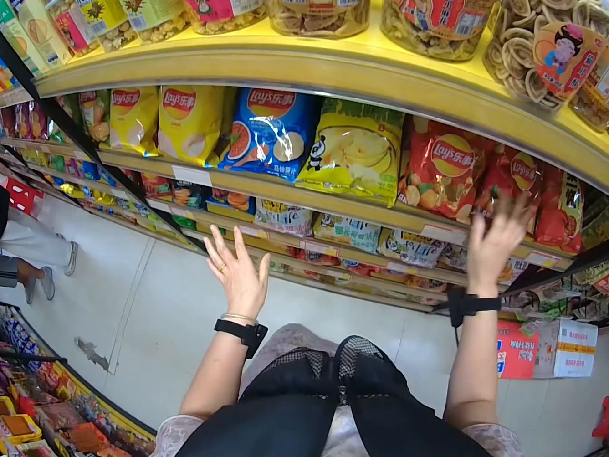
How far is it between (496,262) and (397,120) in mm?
276

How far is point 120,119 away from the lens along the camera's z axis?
0.458 m

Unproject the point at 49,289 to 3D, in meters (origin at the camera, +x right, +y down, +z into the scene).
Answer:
(-1.818, 0.460, 1.341)

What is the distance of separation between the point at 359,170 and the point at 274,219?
0.289 metres

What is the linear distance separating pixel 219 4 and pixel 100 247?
1874 mm

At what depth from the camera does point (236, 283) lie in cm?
46.6

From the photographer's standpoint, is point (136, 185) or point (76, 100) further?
point (136, 185)

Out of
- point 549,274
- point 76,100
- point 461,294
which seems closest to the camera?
point 461,294

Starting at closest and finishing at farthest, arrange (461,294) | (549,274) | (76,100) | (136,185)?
1. (461,294)
2. (76,100)
3. (549,274)
4. (136,185)

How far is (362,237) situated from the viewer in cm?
65.3

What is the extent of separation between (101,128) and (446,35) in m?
0.690

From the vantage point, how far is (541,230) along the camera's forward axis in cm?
39.1

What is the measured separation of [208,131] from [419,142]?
1.172 ft

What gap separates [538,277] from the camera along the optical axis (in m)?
0.614

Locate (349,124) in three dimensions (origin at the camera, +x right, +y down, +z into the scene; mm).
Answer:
(68, -155, 394)

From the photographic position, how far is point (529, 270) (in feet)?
1.997

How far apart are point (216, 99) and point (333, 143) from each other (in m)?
0.212

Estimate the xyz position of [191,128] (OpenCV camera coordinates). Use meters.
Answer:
(-0.197, -0.172, 0.437)

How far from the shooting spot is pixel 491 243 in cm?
36.0

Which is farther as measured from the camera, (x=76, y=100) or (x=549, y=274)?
(x=549, y=274)

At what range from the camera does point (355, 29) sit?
215 mm

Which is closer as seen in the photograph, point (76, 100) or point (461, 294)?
point (461, 294)

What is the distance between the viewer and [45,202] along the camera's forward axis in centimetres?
150.7
